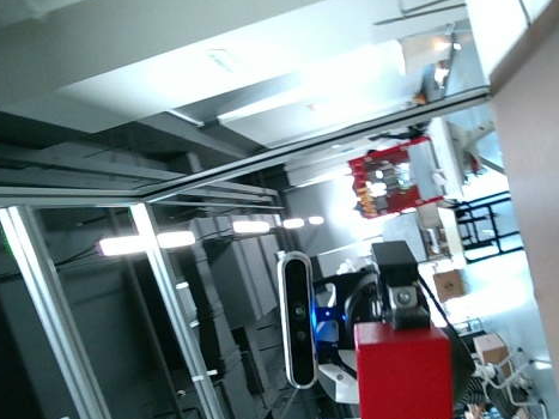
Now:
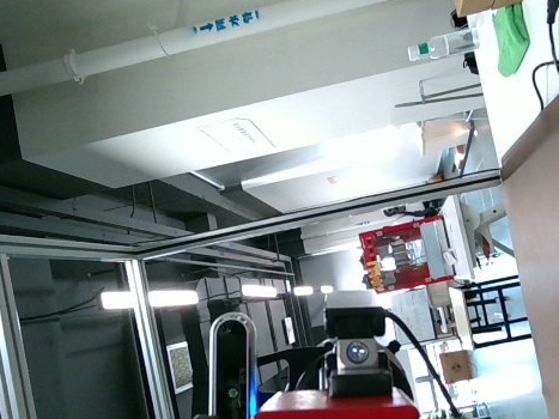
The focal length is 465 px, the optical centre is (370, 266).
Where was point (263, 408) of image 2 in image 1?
moved
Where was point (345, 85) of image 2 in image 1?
[321, 5]
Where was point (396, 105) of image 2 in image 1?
[375, 23]
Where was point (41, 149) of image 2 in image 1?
[13, 96]
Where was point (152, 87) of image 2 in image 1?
[119, 21]
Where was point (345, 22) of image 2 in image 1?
out of view
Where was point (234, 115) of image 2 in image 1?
[208, 46]
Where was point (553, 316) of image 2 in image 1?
[542, 225]
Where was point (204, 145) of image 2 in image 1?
[180, 81]
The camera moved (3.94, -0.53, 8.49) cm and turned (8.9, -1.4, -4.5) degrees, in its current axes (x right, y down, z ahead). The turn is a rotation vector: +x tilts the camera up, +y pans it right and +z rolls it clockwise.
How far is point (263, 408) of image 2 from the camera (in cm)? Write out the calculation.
In image 1: it moved, so can't triangulate
Estimated depth ≈ 16.3 cm
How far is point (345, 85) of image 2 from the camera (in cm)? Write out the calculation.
In image 1: (321, 5)
Lens distortion: small
Corrected for the turn = (321, 5) rotated by (-8.9, 1.4, 4.5) degrees = (352, 91)
Shift in x = 352 − 345 = 7 px, too small to triangulate
Estimated depth ≈ 275.9 cm
